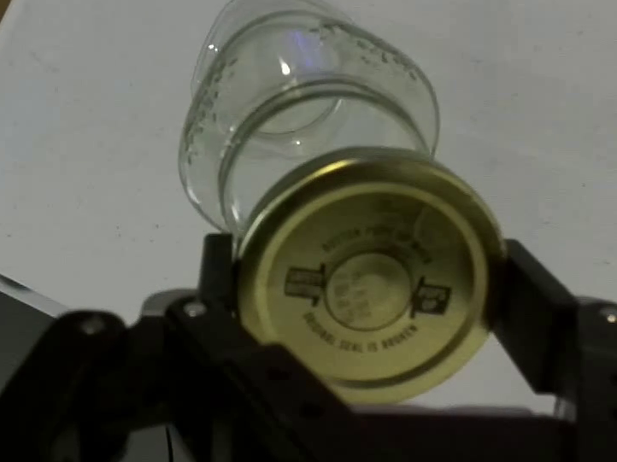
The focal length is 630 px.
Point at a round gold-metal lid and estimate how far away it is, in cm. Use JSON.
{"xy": [371, 245], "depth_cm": 14.3}
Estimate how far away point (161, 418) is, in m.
0.118
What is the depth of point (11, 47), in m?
0.332
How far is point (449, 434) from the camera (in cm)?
9.1
